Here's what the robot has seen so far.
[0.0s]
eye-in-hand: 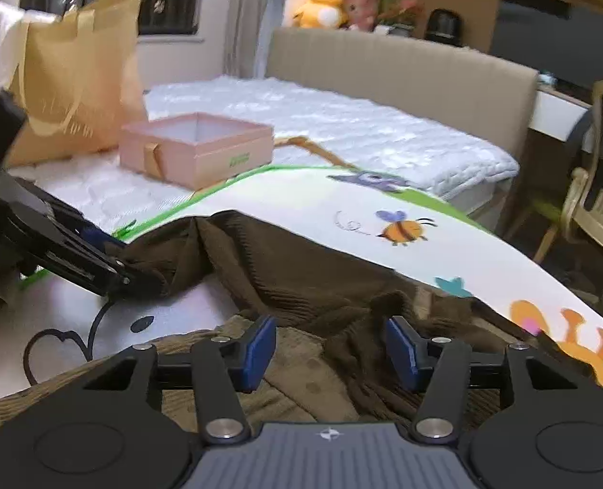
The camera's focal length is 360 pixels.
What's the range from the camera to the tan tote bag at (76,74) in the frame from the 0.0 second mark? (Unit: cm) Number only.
43.8
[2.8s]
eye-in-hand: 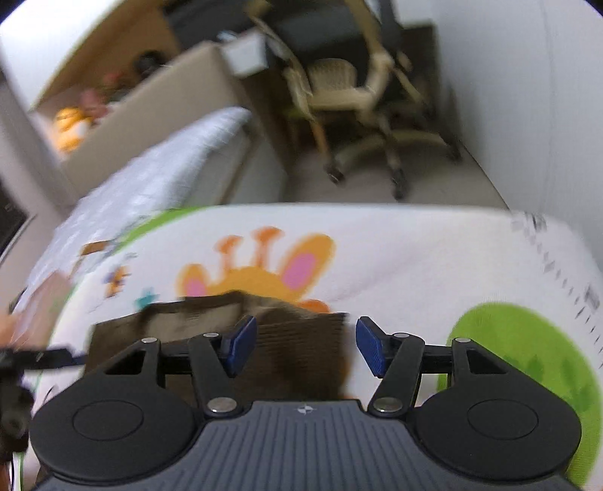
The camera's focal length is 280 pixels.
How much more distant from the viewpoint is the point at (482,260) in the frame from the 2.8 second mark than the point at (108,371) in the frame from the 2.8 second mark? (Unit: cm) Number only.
12.8
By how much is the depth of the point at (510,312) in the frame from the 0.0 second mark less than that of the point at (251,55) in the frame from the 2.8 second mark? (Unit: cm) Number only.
66.8
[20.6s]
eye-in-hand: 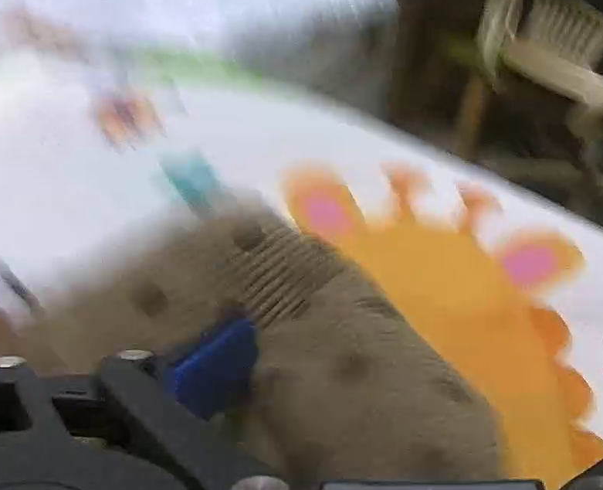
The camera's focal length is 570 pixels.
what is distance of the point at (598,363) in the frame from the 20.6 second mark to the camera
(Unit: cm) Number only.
24.0
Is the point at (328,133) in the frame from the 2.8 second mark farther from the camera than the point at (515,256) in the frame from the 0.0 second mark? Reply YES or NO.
YES
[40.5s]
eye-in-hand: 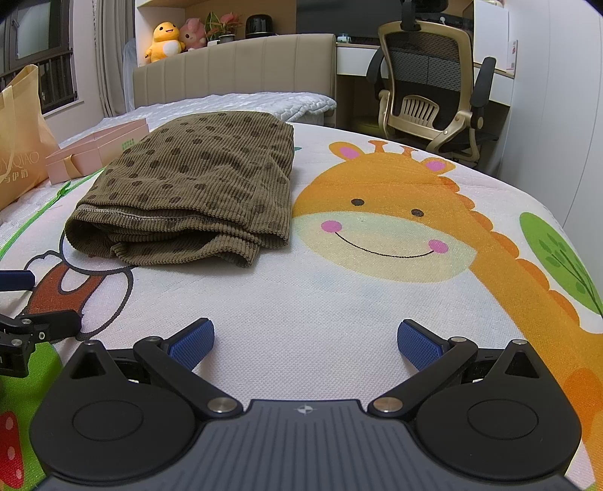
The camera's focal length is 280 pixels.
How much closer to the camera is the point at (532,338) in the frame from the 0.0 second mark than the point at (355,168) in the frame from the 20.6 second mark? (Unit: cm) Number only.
10.4
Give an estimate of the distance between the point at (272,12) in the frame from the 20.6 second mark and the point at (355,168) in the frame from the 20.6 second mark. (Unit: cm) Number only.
53.7
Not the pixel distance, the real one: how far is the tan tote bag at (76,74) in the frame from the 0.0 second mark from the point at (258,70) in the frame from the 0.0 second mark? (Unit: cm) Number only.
234.6
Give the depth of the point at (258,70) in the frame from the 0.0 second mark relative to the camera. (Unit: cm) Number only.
252.0
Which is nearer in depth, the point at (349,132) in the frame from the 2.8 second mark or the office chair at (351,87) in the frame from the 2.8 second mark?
office chair at (351,87) in the frame from the 2.8 second mark
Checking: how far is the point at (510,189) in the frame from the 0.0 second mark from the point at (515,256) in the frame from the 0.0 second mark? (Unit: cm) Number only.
109.4
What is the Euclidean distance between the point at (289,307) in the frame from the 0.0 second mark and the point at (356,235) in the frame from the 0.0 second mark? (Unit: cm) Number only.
15.9
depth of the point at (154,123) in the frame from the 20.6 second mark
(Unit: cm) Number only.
40.5
